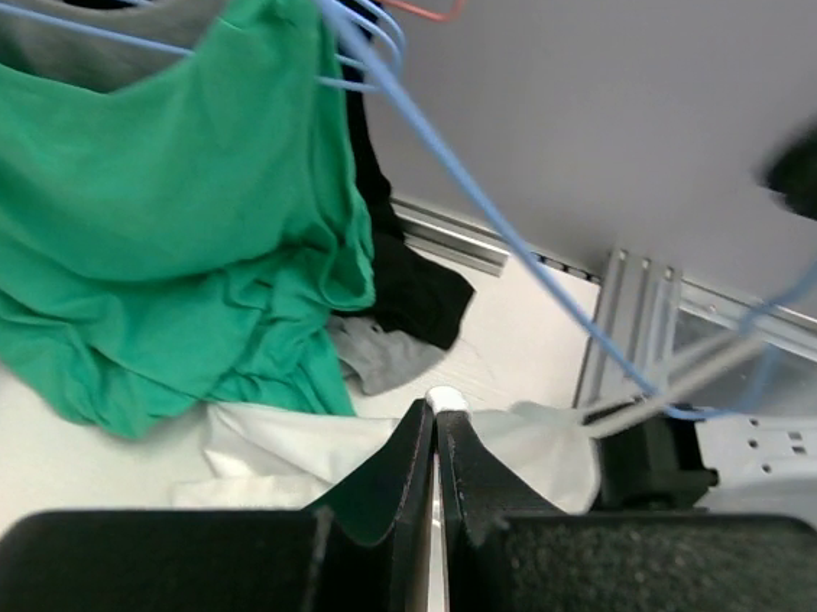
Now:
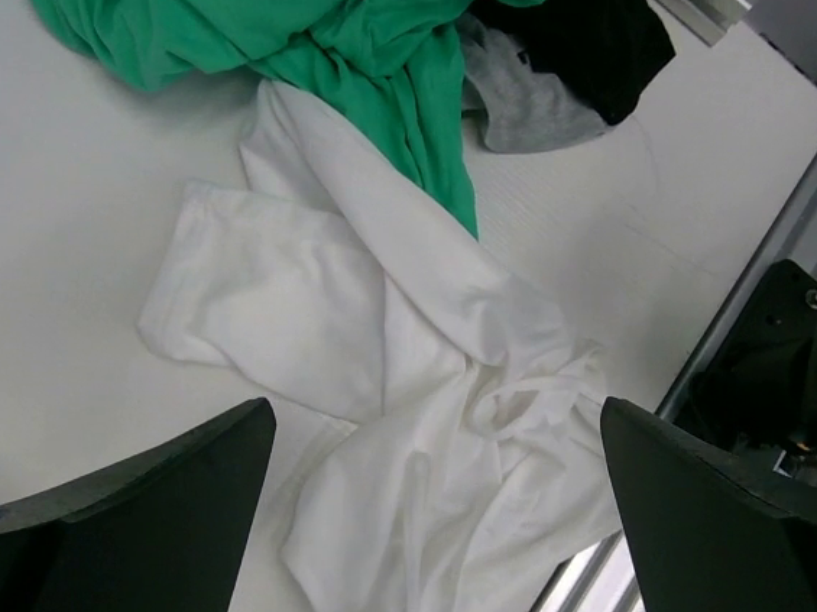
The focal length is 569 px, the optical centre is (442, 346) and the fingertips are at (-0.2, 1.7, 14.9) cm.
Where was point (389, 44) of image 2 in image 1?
[284, 356]
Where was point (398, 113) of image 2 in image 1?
[301, 394]
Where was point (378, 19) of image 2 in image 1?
[273, 346]
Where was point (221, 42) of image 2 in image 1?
[179, 395]
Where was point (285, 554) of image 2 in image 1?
out of view
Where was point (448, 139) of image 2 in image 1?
[338, 399]
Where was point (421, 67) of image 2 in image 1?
[308, 362]
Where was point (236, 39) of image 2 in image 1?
[188, 390]
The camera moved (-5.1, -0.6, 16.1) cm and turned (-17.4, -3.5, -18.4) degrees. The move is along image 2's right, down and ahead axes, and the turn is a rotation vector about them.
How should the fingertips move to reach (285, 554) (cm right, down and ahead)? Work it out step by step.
Match in image 1: out of view, so can't triangulate
Depth ≈ 28.8 cm
Right of the camera = (x - centre x) * depth / focal length = (285 - 442) * 28.8 / 569 = -7.9 cm
Down from the camera = (y - centre y) * depth / focal length = (554 - 346) * 28.8 / 569 = 10.5 cm
Offset = (right, down, depth) - fingertips = (-7.9, 10.5, 28.8) - (-0.2, 1.7, 14.9) = (-7.7, 8.8, 13.9) cm
If I closed now, would that point be between the fingertips? no
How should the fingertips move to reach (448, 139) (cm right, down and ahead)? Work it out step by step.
Match in image 1: (338, 399)
Lens distortion: small
Corrected for the turn = (338, 399) rotated by (17.4, 3.5, 18.4) degrees = (387, 196)
Disparity in x = 387 - 448 = -61 px
Pixels from centre = 387 - 442 = -55 px
Depth = (focal length * move right - pixels from centre * move ahead) / disparity = (569 * (-5.1) - (-55) * 16.1) / (-61) = (-2901.9 - (-885.5)) / (-61) = -2016.4 / (-61) = 33.1 cm
Right of the camera = (x - centre x) * depth / focal length = (448 - 442) * 33.1 / 569 = 0.3 cm
Down from the camera = (y - centre y) * depth / focal length = (139 - 346) * 33.1 / 569 = -12.0 cm
Offset = (right, down, depth) - fingertips = (0.3, -12.0, 33.1) - (-0.2, 1.7, 14.9) = (0.5, -13.7, 18.2) cm
If I closed now, would that point be between the fingertips? no
